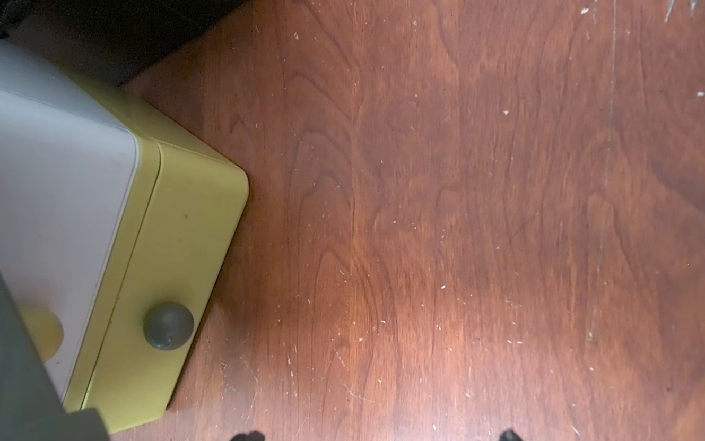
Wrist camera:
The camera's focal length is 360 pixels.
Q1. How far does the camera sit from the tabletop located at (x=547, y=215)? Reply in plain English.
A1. The distance from the camera to the tabletop located at (x=547, y=215) is 14.7 centimetres.

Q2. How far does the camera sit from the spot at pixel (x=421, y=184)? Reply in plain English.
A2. The distance from the camera to the spot at pixel (x=421, y=184) is 18.2 centimetres.

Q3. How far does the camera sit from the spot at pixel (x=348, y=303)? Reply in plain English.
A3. The distance from the camera to the spot at pixel (x=348, y=303) is 19.8 centimetres.

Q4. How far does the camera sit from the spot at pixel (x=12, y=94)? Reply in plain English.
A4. The distance from the camera to the spot at pixel (x=12, y=94) is 17.0 centimetres.

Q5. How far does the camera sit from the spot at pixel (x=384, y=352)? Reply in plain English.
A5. The distance from the camera to the spot at pixel (x=384, y=352) is 18.1 centimetres.

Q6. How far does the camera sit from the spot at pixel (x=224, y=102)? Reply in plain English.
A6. The distance from the camera to the spot at pixel (x=224, y=102) is 28.2 centimetres.

